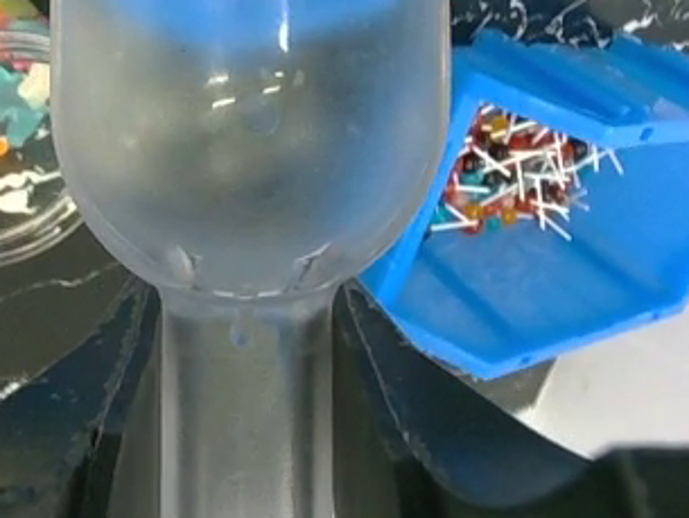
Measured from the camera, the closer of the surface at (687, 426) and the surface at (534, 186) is the surface at (534, 186).
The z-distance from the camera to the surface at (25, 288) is 39.7 cm.
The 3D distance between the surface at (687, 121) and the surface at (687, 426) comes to 37.9 cm.
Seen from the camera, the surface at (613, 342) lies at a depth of 79.3 cm.
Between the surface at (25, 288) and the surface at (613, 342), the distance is 54.7 cm.
